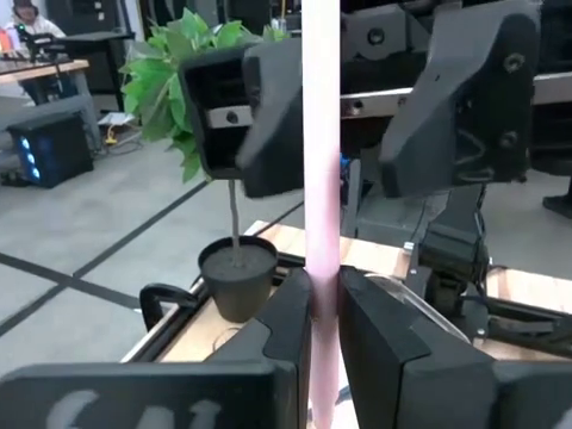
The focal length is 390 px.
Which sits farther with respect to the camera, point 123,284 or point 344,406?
point 123,284

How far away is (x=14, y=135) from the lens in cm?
263.5

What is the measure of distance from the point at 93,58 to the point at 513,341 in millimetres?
3968

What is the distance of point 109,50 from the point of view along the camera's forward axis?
3564 mm

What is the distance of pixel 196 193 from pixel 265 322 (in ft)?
9.028

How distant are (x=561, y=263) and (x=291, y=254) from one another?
1916 millimetres

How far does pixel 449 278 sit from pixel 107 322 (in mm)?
1557

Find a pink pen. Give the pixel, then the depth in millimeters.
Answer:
(321, 143), 91 millimeters

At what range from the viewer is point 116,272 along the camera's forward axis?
6.478ft

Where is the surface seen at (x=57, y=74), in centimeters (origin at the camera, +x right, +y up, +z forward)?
(-179.3, 110.0, 301.1)

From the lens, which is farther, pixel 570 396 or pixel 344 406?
pixel 344 406

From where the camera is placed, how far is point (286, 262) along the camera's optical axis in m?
0.693

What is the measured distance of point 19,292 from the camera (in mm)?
1852

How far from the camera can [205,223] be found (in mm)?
2389

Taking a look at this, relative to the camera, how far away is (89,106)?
126.08 inches

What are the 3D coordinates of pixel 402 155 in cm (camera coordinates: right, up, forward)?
(2.7, 1.4, 9.0)

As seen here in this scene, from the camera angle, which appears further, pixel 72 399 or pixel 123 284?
pixel 123 284

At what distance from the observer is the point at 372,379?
71mm
